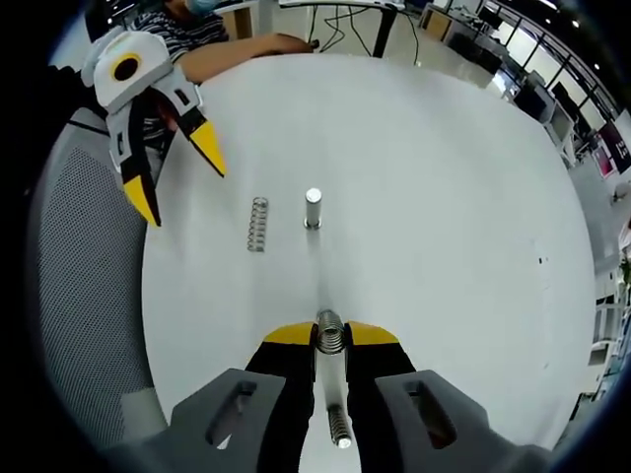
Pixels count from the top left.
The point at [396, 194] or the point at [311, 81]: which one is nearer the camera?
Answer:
The point at [396, 194]
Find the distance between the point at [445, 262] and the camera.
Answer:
19.8 centimetres
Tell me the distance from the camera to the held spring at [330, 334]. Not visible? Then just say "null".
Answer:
11.4 centimetres
